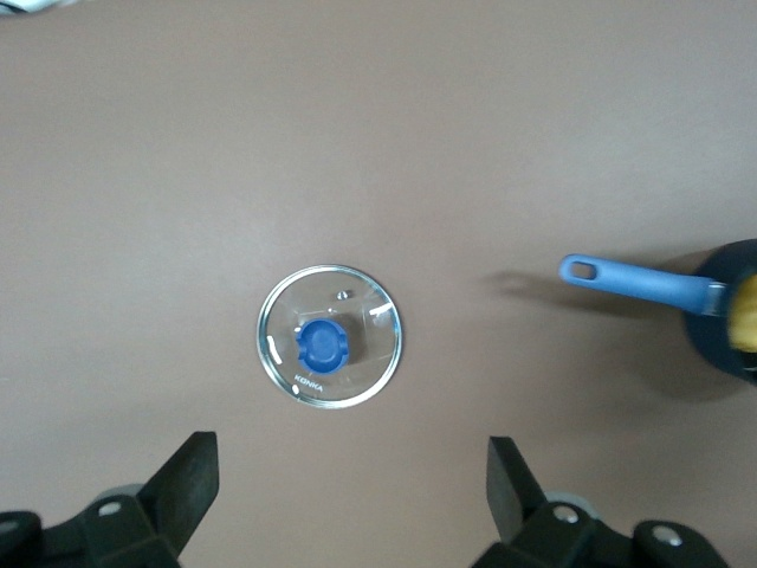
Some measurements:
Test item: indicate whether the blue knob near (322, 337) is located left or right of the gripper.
left

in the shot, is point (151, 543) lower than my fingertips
yes

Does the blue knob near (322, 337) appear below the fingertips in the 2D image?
no

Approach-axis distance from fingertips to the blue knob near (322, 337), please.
roughly 334 millimeters

